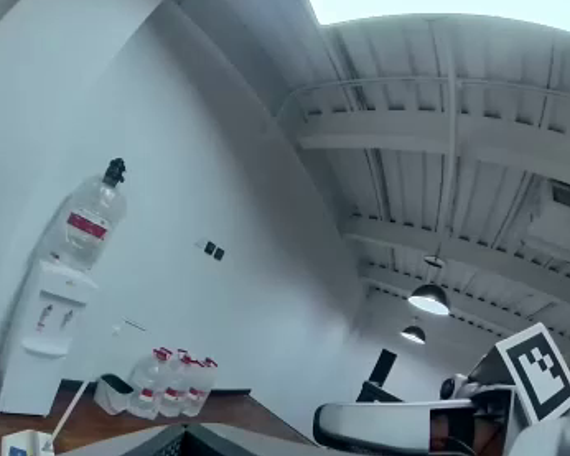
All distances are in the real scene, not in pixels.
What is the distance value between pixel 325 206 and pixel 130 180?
8.560 ft

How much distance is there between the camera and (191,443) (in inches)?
2.78

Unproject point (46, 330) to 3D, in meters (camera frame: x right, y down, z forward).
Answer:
(-1.067, 0.429, 0.714)

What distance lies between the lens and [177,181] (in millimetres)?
1591

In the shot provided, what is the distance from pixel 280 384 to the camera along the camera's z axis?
3.641 meters

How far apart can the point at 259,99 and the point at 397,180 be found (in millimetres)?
1901

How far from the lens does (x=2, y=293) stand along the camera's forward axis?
676mm

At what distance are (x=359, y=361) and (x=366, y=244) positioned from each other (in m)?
3.084

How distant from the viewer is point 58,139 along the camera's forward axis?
0.779 m

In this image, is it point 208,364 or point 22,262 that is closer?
point 22,262

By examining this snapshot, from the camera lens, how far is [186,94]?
5.177ft

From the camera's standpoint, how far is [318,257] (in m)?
3.689

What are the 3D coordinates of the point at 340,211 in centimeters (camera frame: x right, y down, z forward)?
(81.5, -25.1, 396.4)

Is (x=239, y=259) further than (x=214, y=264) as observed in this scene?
Yes

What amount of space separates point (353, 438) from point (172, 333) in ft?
6.291

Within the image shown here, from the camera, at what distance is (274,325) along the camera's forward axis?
299.7 centimetres

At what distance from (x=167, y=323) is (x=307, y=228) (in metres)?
2.094

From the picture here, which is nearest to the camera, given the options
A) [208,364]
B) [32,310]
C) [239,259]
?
[32,310]

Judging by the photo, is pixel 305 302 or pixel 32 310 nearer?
pixel 32 310

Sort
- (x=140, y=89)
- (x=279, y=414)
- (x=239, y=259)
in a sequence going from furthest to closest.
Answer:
(x=279, y=414) > (x=239, y=259) > (x=140, y=89)

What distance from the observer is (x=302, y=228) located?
312.1 centimetres

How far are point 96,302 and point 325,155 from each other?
116.60 inches

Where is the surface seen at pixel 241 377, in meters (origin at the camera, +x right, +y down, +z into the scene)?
(-0.424, 1.788, 2.630)
